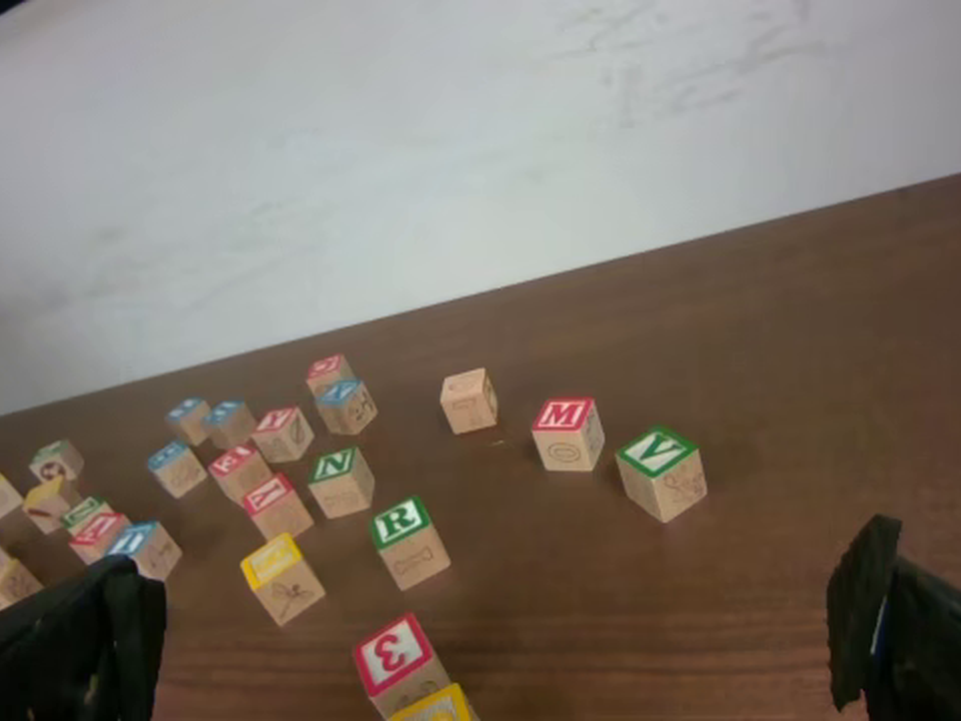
1. How far forward along the gripper's axis does the block at <661, 471> sit relative to the gripper's fingertips?
0.188 m
2. right of the claw: the cube at <569, 427>? (yes/no)
yes
3. What advance is still needed to bring the fingertips level with the cube at <569, 427>?
0.244 m
4. Determine the left-right offset of the block at <661, 471> from the fingertips.
right: 0.093 m
